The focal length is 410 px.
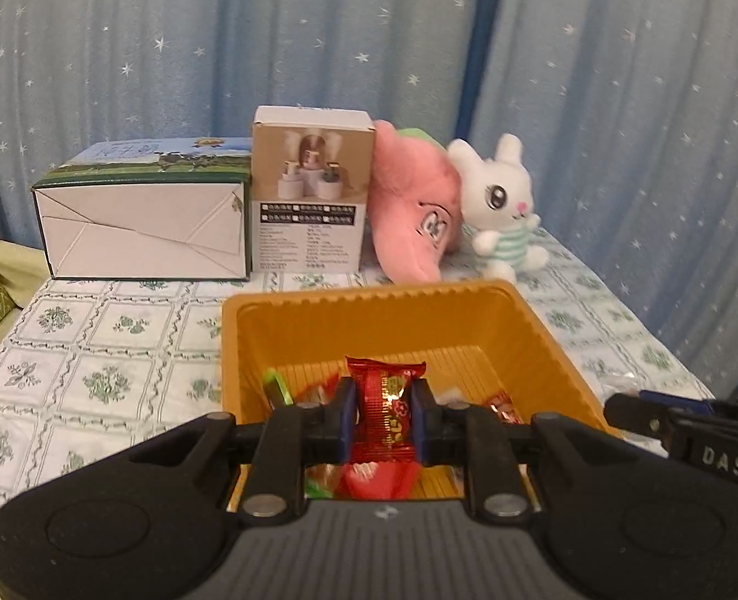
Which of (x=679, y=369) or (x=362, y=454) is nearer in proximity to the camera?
(x=362, y=454)

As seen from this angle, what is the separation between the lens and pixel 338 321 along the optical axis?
358mm

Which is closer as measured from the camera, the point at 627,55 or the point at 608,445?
the point at 608,445

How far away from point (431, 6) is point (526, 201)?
33.5 centimetres

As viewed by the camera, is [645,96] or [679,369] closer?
[679,369]

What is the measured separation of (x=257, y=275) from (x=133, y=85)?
52.8 centimetres

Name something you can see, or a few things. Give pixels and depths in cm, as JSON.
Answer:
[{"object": "white rabbit plush", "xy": [499, 209], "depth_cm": 46.9}, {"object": "pink plush", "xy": [418, 214], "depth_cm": 49.0}, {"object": "red snack packet", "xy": [386, 408], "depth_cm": 14.0}, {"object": "small product box", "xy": [310, 191], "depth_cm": 44.6}, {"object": "orange tray", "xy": [363, 308], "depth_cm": 35.9}, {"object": "patterned tablecloth", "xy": [93, 358], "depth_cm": 33.3}]

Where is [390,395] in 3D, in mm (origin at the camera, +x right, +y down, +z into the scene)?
(7, 34, 144)

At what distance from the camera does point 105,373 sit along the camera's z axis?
32.3cm

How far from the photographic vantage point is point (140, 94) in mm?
644

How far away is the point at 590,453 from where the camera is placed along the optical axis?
0.253ft

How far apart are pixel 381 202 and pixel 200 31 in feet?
1.645

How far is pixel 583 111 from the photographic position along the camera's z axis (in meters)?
0.644

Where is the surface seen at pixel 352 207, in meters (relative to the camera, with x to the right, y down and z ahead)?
(-0.019, -0.106, 0.465)

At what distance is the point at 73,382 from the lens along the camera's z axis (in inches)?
11.99

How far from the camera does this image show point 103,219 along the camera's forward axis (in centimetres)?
39.3

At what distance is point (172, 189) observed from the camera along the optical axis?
0.392 meters

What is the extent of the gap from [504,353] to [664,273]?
689mm
